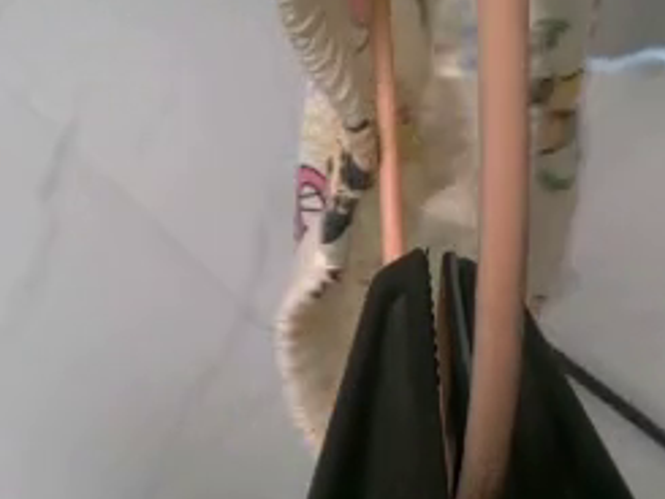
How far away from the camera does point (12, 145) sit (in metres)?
1.545

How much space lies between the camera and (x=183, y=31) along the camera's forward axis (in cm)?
167.5

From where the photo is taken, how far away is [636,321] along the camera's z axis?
1.223 m

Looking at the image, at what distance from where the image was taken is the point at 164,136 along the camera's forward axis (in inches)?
60.00

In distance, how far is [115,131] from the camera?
1543 millimetres

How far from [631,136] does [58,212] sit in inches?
36.89

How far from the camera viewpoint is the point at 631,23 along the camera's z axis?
146.0 centimetres

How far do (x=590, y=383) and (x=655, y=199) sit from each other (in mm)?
346

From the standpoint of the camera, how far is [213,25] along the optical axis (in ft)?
5.486

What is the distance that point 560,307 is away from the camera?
4.096 ft

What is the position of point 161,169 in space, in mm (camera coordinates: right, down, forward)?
(-283, -131, 1483)

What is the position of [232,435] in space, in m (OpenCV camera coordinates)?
(-0.136, 0.254, 1.184)

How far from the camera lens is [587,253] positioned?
1294mm

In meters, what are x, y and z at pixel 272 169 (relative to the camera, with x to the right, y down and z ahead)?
(-0.096, -0.129, 1.459)
